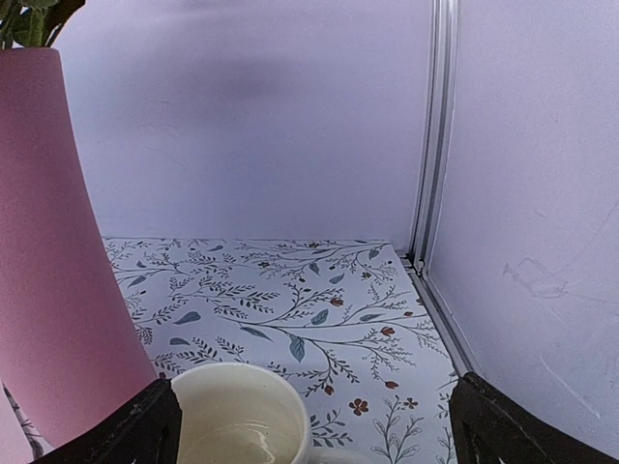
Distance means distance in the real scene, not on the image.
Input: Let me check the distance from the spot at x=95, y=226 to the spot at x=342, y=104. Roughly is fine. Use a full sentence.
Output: The spot at x=95, y=226 and the spot at x=342, y=104 are 37 cm apart.
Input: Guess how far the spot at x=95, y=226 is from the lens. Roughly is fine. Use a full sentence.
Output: The camera is separated from the spot at x=95, y=226 by 17 cm.
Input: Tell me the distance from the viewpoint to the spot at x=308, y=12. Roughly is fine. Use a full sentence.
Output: From where the picture was taken, the spot at x=308, y=12 is about 38 cm away.
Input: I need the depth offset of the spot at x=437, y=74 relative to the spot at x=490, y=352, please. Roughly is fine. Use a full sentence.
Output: The distance from the camera to the spot at x=437, y=74 minus the distance to the spot at x=490, y=352 comes out to 9 cm.
